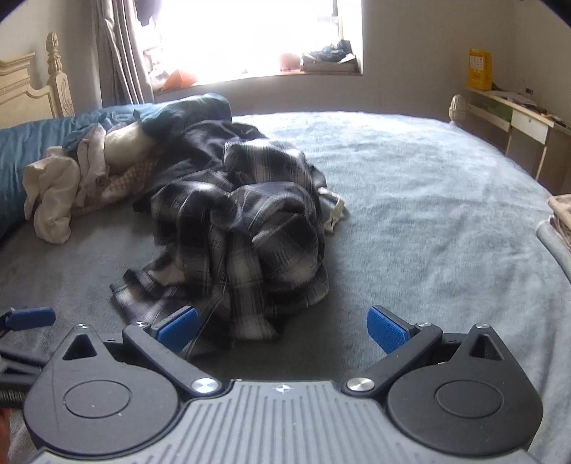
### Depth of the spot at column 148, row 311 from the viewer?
25.7 centimeters

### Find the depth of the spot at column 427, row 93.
131.8 centimeters

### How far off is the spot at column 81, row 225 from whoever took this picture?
43.3 centimeters

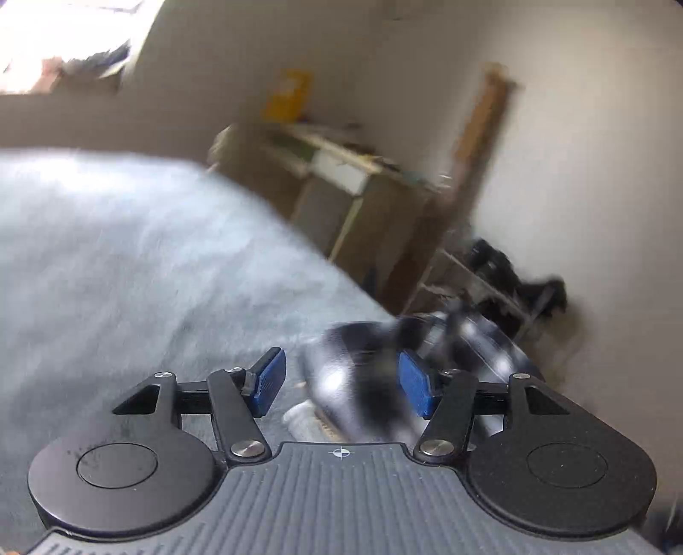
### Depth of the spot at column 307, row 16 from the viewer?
119.5 centimeters

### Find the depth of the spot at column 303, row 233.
139.4 centimeters

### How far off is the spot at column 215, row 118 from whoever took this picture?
129.8 centimeters

